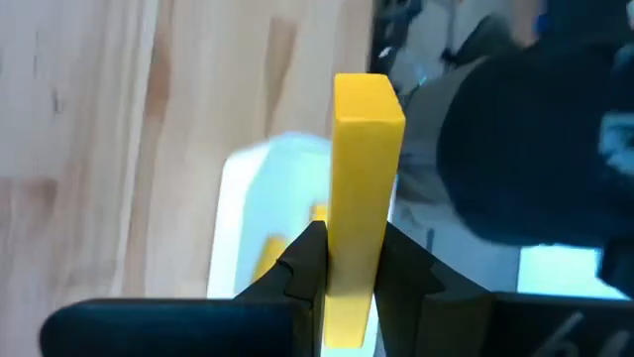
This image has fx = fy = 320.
**Question:** Which has the larger distance to the camera, the spot at <51, 183> or the long yellow block located at <359, 188>?
**Answer:** spot at <51, 183>

**Question:** Which has the larger distance to the camera, the spot at <142, 185> or the spot at <457, 292>?
**Answer:** spot at <142, 185>

**Question:** Which has the larger distance to the camera, the spot at <247, 41> or the spot at <132, 212>?
**Answer:** spot at <247, 41>

**Question:** Which has the larger distance to the camera, the spot at <416, 337> or the spot at <300, 58>?
**Answer:** spot at <300, 58>

